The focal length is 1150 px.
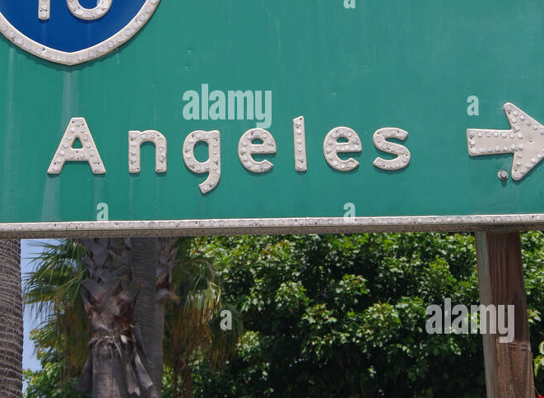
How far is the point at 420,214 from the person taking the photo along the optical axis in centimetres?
573

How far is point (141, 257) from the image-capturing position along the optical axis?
1851 cm

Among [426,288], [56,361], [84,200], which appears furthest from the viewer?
[56,361]

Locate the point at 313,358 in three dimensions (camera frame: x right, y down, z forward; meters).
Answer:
(0.95, 3.63, 26.44)

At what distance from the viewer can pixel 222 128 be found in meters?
5.82

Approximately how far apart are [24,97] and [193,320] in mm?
17349

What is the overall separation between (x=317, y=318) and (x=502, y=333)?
67.6 feet

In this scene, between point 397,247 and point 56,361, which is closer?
point 397,247

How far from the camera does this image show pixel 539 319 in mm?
25887

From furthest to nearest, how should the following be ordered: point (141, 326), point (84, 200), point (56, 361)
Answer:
point (56, 361)
point (141, 326)
point (84, 200)

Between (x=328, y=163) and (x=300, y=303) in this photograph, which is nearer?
(x=328, y=163)

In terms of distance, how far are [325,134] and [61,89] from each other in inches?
53.8

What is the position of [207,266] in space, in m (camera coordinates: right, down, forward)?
(-1.29, 1.35, 23.12)

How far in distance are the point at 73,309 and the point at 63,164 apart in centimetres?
1571

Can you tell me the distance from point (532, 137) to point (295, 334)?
2113 centimetres

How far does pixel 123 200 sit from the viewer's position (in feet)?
18.6

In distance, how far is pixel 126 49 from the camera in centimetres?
591

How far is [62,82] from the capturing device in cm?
582

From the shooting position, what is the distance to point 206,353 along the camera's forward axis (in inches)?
975

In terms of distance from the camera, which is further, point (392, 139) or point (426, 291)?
point (426, 291)

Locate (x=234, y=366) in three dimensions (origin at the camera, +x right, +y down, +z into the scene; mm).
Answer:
(-915, 4009, 27812)

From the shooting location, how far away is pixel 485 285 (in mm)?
5913

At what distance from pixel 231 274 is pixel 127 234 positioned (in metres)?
22.2
